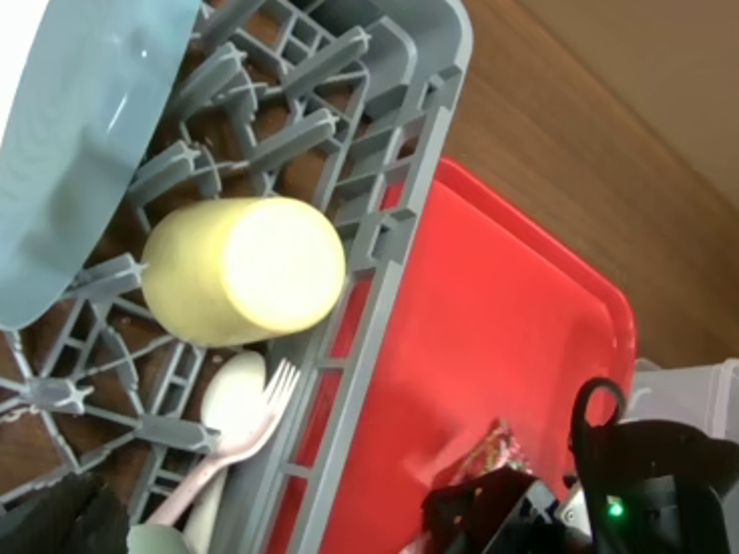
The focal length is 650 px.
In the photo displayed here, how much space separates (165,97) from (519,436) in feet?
1.126

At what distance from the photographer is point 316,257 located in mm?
283

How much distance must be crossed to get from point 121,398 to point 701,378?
0.428 m

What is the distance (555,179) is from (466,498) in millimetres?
287

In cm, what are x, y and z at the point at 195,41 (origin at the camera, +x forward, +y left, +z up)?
(36.7, 9.4, 12.9)

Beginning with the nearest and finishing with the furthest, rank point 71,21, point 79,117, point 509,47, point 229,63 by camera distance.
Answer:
point 71,21, point 79,117, point 229,63, point 509,47

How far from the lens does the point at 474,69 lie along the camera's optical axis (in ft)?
1.680

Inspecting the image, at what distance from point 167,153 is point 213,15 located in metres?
0.101

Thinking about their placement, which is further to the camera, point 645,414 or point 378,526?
point 645,414

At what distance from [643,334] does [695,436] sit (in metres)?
0.361

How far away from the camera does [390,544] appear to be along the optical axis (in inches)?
16.40

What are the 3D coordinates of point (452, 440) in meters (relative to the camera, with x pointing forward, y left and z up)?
(0.455, -0.059, -0.115)

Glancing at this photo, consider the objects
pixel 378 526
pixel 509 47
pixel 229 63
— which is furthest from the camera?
pixel 509 47

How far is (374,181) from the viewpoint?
14.73 inches

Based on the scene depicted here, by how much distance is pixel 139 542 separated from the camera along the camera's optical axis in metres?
0.254

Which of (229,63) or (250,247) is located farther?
(229,63)

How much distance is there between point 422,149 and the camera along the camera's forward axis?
346mm

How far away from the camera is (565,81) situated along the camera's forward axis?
1.893 ft

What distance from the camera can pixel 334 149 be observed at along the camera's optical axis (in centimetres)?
41.6

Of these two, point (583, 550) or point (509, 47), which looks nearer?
point (583, 550)

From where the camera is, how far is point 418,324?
1.475 ft

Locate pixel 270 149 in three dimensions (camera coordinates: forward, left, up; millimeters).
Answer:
(356, 52, 68)

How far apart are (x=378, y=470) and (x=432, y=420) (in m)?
0.054
